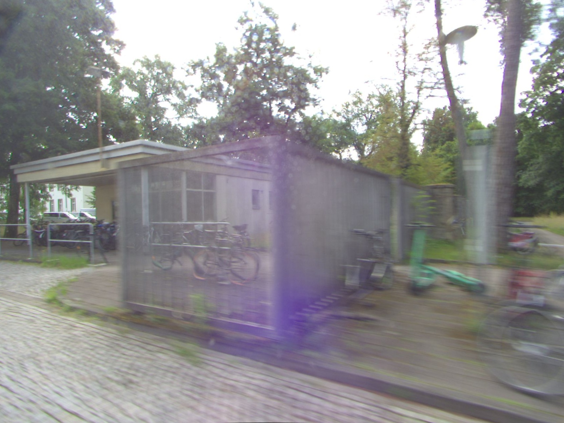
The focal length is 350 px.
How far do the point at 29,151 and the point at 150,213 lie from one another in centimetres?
2068

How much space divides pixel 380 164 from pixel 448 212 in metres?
15.7

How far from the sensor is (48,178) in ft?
50.9

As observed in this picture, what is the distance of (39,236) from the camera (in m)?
15.9

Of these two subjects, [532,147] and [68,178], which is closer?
[68,178]

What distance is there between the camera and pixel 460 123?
6183 mm

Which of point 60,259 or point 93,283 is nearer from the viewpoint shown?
point 93,283

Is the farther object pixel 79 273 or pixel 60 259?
pixel 60 259

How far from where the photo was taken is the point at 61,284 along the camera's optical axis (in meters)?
6.73

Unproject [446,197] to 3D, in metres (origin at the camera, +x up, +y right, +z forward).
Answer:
(0.51, 6.08, 13.27)

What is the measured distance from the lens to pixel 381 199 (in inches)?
297

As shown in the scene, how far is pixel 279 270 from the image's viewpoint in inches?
320

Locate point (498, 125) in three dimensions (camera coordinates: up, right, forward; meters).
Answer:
(2.11, 5.53, 9.22)

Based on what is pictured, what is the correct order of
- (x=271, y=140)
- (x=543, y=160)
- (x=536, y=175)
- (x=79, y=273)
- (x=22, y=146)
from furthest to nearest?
1. (x=536, y=175)
2. (x=543, y=160)
3. (x=22, y=146)
4. (x=79, y=273)
5. (x=271, y=140)

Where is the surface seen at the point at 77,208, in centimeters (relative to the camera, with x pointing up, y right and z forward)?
(48, -3574, 5861)

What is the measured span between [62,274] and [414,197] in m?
9.72

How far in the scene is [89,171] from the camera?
13.5 m

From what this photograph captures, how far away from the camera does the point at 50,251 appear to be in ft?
41.7

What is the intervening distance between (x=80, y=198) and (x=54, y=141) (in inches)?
1813

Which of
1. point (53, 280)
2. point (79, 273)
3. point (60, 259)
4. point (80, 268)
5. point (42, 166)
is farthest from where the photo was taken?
point (42, 166)

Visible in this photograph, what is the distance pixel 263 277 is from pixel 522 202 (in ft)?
160

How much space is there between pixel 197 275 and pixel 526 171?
55.8 meters

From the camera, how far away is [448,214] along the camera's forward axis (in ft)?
43.4
